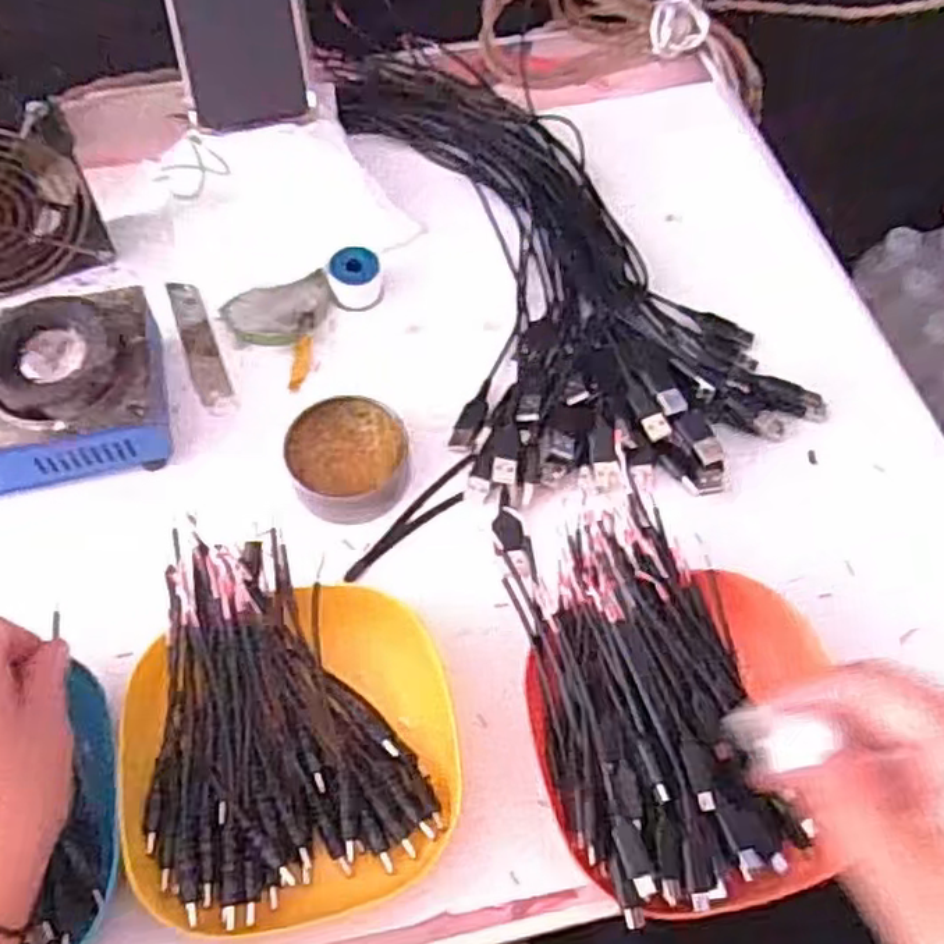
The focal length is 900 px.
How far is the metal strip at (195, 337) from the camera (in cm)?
53.1
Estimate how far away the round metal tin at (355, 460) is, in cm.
47.5
